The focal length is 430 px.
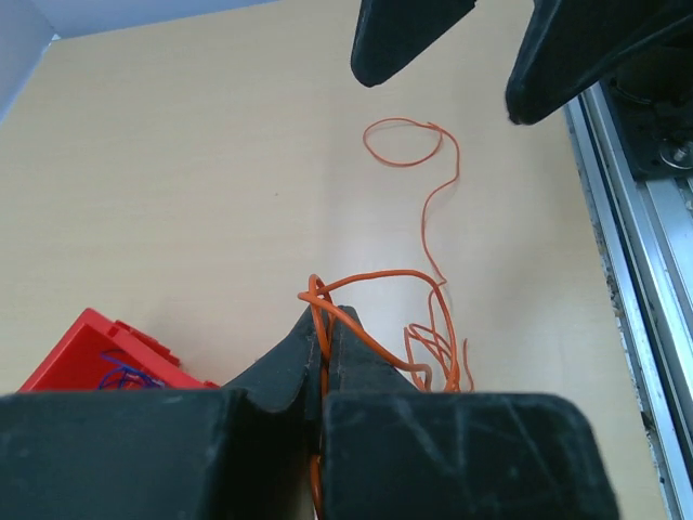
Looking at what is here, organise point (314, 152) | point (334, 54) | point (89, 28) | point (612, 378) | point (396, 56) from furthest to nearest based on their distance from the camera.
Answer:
point (89, 28) → point (334, 54) → point (314, 152) → point (612, 378) → point (396, 56)

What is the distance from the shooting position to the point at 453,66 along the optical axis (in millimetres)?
457

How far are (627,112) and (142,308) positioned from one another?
18.41 inches

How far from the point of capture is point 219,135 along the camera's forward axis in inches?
18.77

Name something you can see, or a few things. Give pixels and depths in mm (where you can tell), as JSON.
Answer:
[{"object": "red bin", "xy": [99, 351], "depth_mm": 304}, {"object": "orange cable", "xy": [433, 345]}]

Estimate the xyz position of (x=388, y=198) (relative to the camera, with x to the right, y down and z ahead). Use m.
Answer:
(0.035, -0.062, 0.389)

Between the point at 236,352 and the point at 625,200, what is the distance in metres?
0.34

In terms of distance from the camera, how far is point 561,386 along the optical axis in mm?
285

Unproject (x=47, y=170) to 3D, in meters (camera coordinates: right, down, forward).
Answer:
(-0.368, -0.116, 0.509)

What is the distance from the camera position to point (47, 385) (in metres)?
0.28

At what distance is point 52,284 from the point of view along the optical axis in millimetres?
419

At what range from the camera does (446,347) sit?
0.31 meters

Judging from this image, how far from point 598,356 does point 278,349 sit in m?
0.27

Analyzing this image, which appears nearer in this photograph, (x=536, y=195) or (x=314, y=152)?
(x=536, y=195)

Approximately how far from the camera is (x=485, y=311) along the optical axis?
32.0cm

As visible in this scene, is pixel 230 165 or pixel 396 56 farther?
pixel 230 165

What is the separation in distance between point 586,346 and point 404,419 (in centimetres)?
31.1

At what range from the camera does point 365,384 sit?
0.258ft
